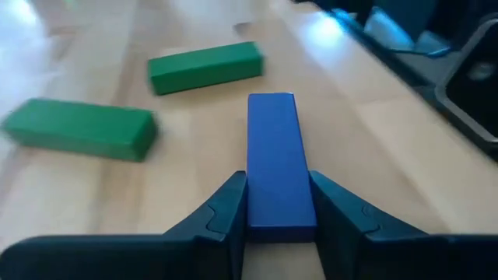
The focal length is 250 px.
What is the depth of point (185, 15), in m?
0.208
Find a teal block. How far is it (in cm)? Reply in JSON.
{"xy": [189, 70], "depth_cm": 13.5}
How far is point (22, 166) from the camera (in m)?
0.108
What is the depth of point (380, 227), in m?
0.060
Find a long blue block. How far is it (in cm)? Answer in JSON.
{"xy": [281, 210], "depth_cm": 8.6}
